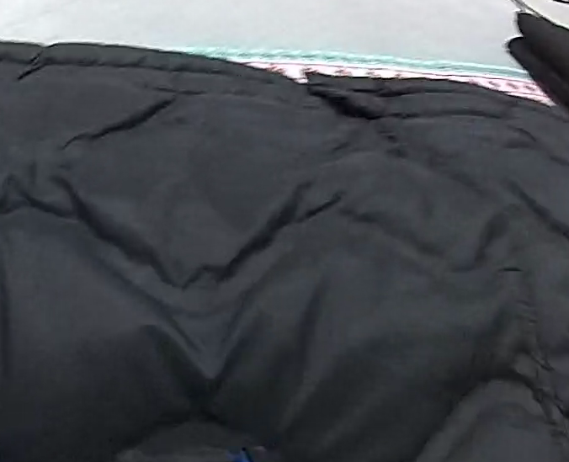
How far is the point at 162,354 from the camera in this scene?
0.380 ft

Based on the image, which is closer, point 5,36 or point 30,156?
point 30,156

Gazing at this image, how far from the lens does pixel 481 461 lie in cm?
12.7

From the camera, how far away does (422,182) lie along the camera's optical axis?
193 millimetres

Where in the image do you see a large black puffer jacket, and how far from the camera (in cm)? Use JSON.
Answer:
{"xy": [132, 238], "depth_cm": 13.6}

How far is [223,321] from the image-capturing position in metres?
0.129

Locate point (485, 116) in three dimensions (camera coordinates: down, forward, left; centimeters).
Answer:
(-6.8, 27.6, -11.9)

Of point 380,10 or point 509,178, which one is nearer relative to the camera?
point 509,178

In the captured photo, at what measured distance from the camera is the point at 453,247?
17.1 cm

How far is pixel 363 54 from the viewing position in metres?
0.436

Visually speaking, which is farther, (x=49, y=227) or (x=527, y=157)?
(x=527, y=157)

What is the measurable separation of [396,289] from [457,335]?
0.023 meters

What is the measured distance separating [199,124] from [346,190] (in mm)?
58

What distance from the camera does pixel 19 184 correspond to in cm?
13.6

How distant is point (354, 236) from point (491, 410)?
0.223 feet

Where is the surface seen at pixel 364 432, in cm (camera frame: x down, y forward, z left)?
(4.9, 12.5, -2.3)

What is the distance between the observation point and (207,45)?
1.296 feet

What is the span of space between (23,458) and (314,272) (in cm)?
9.1
